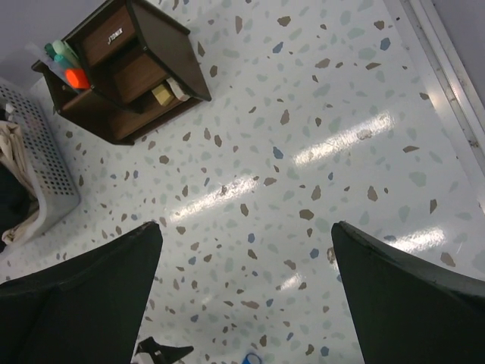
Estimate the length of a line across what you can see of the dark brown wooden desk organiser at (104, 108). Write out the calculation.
Real span ≈ 23.3 cm
Edge pixels: (55, 108), (187, 34)
Span in pixels = √((187 - 55)² + (108 - 34)²) = 151 px
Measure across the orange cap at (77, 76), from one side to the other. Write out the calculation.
Real span ≈ 2.6 cm
Edge pixels: (77, 69), (77, 88)
Span in pixels = 88 - 69 = 19 px
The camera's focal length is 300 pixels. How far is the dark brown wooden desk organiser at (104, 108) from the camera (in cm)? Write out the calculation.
Distance = focal length · real span / span in pixels = 300 · 23.3 / 151 = 46.3 cm
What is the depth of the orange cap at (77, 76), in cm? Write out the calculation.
Distance = focal length · real span / span in pixels = 300 · 2.6 / 19 = 41.1 cm
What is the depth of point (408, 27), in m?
0.379
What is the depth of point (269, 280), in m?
0.465
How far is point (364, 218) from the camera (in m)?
0.405
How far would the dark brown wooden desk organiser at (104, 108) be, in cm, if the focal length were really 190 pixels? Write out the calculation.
Distance = focal length · real span / span in pixels = 190 · 23.3 / 151 = 29.3 cm
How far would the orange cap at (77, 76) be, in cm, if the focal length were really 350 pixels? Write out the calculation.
Distance = focal length · real span / span in pixels = 350 · 2.6 / 19 = 47.9 cm
